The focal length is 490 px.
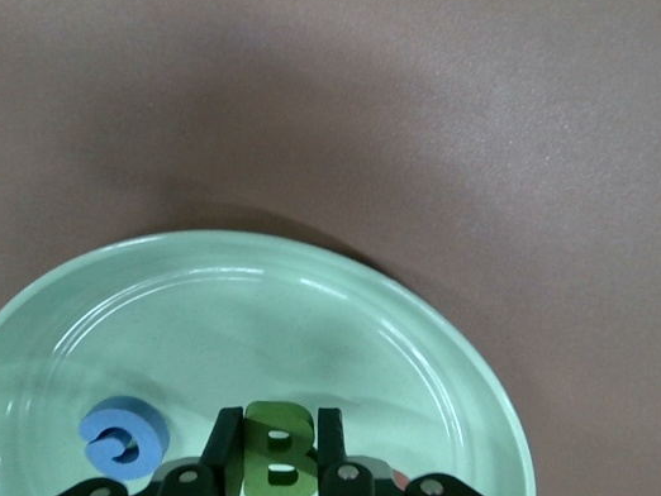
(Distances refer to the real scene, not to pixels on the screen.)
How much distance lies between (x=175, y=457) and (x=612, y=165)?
0.596ft

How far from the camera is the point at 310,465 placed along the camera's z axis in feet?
0.491

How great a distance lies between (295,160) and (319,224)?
0.022 metres

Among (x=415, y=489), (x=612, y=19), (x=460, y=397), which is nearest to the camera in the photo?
(x=415, y=489)

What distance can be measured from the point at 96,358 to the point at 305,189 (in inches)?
3.81

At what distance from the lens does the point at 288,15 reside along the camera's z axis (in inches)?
5.67

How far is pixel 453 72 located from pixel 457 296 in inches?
2.78

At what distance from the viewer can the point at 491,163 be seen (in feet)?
0.503

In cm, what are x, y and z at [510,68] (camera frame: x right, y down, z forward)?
(5.3, -5.2, 14.6)

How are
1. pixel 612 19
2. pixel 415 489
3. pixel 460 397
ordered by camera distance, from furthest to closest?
pixel 460 397 → pixel 612 19 → pixel 415 489

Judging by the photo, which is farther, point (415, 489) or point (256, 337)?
point (256, 337)

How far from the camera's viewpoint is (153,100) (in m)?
0.152

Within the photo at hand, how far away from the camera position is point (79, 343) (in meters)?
0.168

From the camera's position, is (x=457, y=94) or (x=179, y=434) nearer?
(x=457, y=94)

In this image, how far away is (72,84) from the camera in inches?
5.95

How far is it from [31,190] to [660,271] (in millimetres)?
208

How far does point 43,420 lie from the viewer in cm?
17.6

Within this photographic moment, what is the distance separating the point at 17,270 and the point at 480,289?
0.161 meters

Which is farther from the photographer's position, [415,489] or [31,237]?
[31,237]

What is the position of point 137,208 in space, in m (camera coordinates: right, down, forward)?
(-0.064, -0.013, 0.161)

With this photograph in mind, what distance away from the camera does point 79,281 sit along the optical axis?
14.6 centimetres

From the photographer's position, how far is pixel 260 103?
151 mm

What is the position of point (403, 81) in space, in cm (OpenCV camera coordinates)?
(2.2, -5.0, 14.8)
